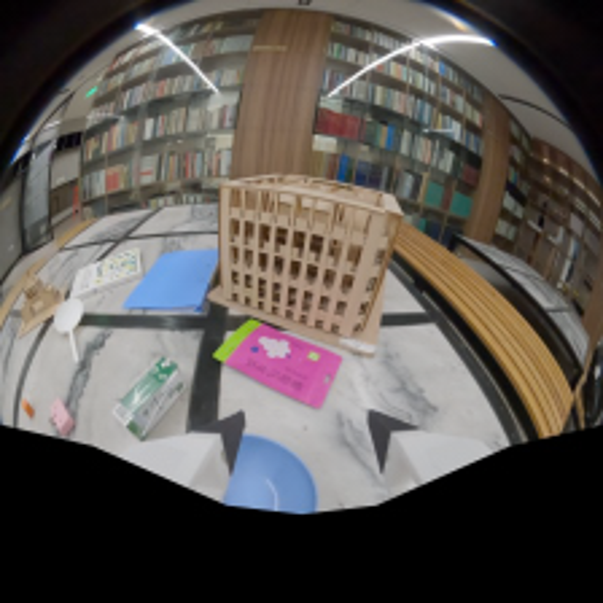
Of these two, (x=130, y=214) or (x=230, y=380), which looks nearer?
(x=230, y=380)

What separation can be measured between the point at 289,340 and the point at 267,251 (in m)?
0.172

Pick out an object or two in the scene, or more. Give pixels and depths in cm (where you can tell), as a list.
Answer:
- marble table (405, 391): 37.8 cm
- wooden lattice model (313, 251)
- pale blue plate (273, 475): 22.1 cm
- green-and-white carton (149, 394): 25.4 cm
- pink package (286, 362): 40.1 cm
- printed sheet (109, 273): 54.5 cm

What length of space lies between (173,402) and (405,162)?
8.772 ft

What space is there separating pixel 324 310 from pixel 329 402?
18.3cm

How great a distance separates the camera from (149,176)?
1.658 m

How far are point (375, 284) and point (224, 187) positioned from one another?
1.093ft

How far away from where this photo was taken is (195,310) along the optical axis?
0.493 metres

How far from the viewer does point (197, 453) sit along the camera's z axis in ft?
0.264

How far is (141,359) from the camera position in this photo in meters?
0.358

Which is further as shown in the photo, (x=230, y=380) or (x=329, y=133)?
(x=329, y=133)

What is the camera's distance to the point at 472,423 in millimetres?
308

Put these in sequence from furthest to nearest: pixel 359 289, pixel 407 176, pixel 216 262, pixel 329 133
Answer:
pixel 407 176 → pixel 329 133 → pixel 216 262 → pixel 359 289

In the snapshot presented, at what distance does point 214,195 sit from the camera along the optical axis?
198.6 cm

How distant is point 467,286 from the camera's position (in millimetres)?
969

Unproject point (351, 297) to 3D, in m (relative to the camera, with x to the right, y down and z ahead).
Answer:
(0.089, -0.010, 0.417)

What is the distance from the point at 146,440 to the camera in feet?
0.788

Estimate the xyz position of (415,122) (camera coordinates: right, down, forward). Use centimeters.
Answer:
(127.2, -201.6, 176.3)
